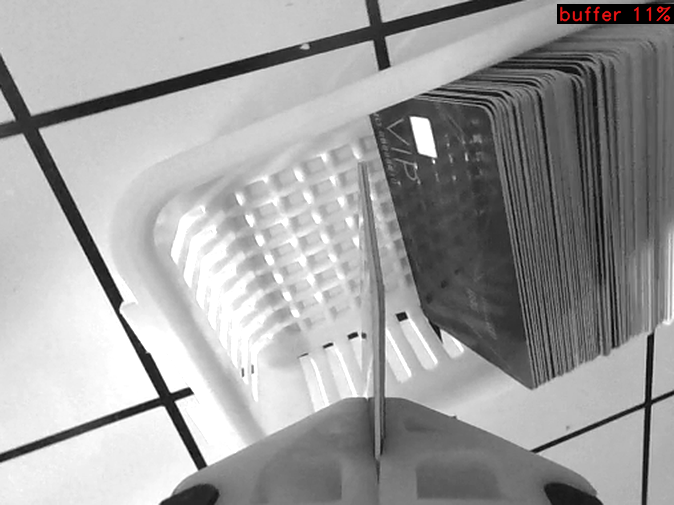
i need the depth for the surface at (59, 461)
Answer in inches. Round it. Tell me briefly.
7 inches, roughly.
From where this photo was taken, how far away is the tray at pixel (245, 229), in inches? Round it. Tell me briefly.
7 inches or so.
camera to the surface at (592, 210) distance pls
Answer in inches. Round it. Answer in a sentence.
It's 5 inches away.
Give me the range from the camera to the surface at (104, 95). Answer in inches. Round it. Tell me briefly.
6 inches or so.
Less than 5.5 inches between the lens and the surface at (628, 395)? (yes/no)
No.
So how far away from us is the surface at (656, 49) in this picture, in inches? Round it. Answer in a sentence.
It's roughly 4 inches from the lens.
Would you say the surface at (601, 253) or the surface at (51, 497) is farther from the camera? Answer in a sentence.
I think the surface at (51, 497).
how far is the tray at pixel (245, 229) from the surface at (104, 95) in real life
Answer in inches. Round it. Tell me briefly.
2 inches or so.
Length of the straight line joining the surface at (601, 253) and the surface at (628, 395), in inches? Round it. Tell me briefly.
Best guess: 6 inches.
